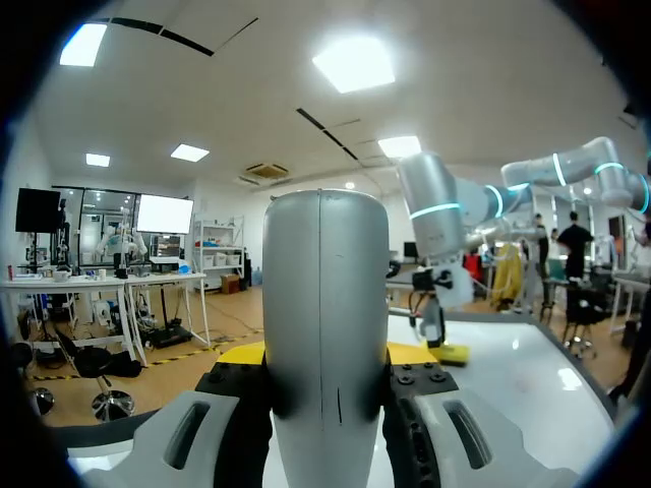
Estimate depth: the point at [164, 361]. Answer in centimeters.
128 cm

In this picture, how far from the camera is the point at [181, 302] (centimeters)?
303 cm

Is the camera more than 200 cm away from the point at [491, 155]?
yes

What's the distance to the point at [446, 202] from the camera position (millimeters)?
322 mm

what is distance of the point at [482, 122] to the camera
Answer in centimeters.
187 cm

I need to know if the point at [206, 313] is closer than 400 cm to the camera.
yes

